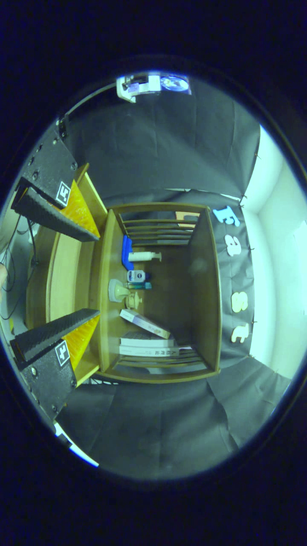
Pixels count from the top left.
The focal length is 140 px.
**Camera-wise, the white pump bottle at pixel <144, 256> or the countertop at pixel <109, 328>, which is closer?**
The countertop sits closer.

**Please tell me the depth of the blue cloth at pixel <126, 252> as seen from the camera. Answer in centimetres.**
Around 59.8 cm.

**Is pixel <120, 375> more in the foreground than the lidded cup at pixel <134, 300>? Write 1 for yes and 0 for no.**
1

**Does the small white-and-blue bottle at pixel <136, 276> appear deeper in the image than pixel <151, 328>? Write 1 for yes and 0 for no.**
1

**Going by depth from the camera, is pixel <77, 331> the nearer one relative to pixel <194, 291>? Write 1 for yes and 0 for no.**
1

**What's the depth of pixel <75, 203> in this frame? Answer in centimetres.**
Approximately 8.4 cm.

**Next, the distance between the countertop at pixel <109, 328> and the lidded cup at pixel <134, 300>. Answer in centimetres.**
Around 23.1 cm, point to point.

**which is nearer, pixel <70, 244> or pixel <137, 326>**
Looks like pixel <70, 244>.

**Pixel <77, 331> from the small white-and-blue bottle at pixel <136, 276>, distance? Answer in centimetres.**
I get 59.9 cm.

